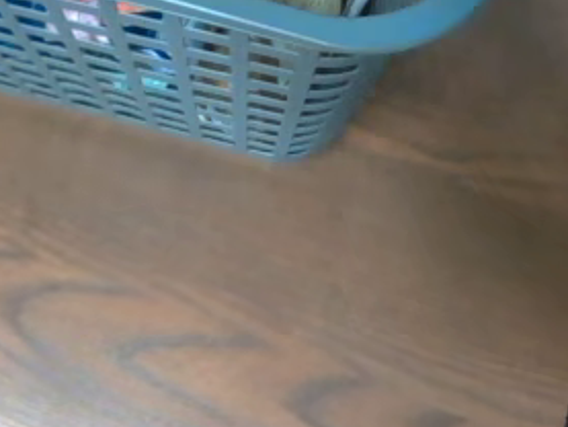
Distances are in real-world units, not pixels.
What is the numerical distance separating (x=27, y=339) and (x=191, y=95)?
0.773 ft

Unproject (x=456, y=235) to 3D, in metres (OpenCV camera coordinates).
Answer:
(0.137, 0.016, 0.560)

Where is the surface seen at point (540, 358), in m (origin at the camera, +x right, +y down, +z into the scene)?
(0.192, 0.108, 0.536)

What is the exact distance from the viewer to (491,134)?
0.589 m

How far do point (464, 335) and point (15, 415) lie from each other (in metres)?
0.348

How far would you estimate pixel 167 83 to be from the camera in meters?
0.426

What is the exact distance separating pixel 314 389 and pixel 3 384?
238 millimetres

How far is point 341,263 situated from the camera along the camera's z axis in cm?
54.5

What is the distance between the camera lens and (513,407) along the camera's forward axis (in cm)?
52.4

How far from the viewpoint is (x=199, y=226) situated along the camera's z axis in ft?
1.785

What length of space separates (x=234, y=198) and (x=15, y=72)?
0.663ft

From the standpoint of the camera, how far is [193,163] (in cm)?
56.0

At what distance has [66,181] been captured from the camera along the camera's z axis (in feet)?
1.792

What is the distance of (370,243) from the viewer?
1.810 ft

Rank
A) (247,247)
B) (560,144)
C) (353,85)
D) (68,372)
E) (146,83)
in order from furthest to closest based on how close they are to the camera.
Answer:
(560,144)
(247,247)
(68,372)
(146,83)
(353,85)

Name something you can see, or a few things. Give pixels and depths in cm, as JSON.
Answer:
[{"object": "basket", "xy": [232, 79], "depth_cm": 38.7}]

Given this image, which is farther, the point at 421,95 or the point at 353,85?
the point at 421,95

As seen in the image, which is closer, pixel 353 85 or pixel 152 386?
pixel 353 85
